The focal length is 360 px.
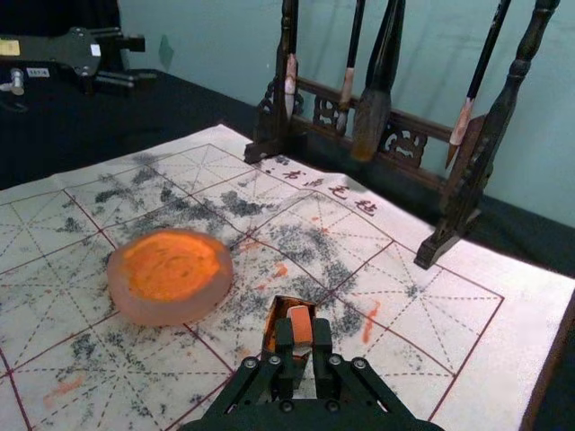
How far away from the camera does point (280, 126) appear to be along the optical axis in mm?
455

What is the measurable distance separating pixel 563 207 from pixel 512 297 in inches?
6.32

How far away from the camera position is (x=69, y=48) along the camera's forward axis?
0.358 metres

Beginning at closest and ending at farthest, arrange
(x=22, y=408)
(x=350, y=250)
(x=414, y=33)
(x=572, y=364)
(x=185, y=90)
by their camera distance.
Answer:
(x=22, y=408)
(x=572, y=364)
(x=350, y=250)
(x=414, y=33)
(x=185, y=90)

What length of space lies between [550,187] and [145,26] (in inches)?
33.26

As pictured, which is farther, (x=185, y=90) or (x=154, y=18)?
(x=154, y=18)

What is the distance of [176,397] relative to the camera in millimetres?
207

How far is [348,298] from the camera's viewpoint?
0.275 metres

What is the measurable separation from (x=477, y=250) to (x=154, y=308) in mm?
284

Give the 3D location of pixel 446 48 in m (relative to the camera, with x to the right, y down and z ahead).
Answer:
(0.181, -0.188, 0.396)

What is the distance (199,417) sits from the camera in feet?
0.648

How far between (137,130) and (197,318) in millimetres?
376

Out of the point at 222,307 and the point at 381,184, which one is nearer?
the point at 222,307

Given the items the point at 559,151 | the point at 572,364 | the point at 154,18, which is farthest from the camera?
the point at 154,18

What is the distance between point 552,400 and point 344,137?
0.282 meters

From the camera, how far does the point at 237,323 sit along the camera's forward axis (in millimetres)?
252

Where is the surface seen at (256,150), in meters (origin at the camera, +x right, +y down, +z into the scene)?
(-0.036, -0.083, 0.452)

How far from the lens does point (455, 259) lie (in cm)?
31.9

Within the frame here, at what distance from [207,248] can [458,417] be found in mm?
209

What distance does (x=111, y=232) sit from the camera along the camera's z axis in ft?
1.081

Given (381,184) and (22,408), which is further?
(381,184)

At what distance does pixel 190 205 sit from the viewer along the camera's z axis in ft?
1.229

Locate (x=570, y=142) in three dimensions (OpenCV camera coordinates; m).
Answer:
(0.283, -0.073, 0.347)
